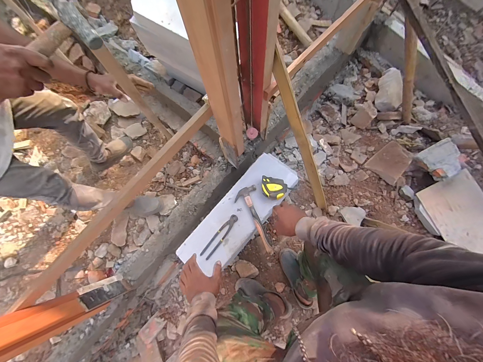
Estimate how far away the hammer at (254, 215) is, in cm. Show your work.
Edges: (250, 185), (269, 253)
Actual span across the view ≈ 29.8 cm
Span in the image = √((269 - 250)² + (253 - 185)²) = 71 px
Focal length ≈ 210 px
Depth = focal length · actual span / span in the image = 210 · 29.8 / 71 = 88.1 cm
